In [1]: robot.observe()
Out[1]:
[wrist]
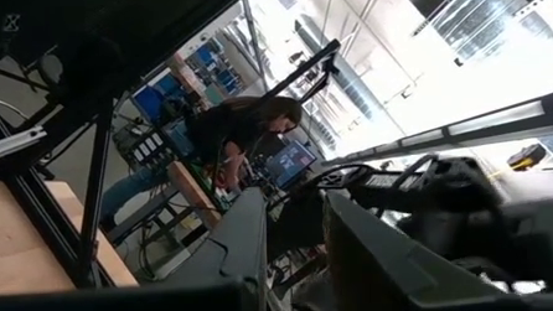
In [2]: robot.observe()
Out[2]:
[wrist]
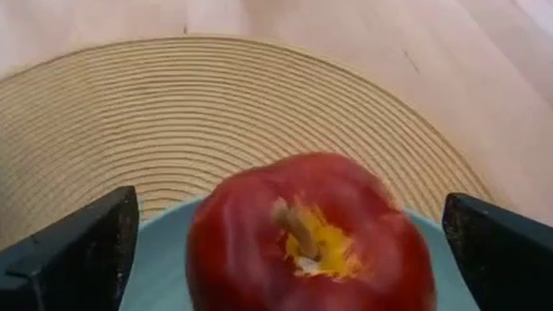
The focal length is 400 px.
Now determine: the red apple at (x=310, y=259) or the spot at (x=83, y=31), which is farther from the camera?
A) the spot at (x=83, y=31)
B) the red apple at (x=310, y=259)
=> A
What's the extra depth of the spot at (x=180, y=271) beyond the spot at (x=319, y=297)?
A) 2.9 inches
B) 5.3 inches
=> A
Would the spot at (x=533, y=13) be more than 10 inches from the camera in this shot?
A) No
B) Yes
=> B
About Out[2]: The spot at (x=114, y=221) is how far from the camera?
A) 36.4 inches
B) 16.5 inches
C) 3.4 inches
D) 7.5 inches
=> C
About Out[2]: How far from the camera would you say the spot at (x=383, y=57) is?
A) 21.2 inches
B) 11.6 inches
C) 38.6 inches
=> B
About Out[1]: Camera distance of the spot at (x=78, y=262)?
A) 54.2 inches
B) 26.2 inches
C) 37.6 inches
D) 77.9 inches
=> B
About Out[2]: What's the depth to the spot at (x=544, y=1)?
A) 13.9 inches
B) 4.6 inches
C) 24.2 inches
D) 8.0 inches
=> A
